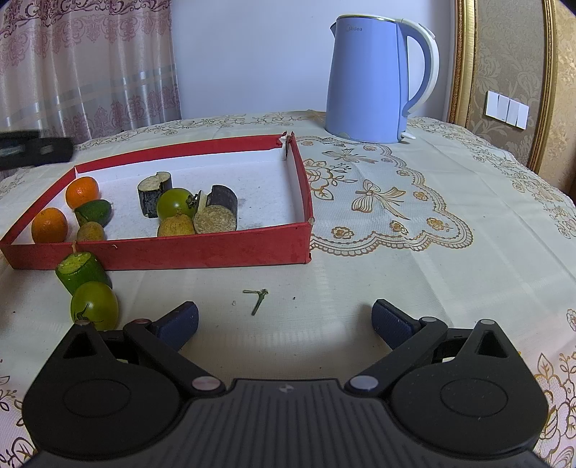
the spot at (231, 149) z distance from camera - 31.9 centimetres
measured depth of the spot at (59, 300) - 15.3 centimetres
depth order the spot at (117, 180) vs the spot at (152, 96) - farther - the spot at (152, 96)
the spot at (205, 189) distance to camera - 27.8 centimetres
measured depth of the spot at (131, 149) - 42.9 centimetres
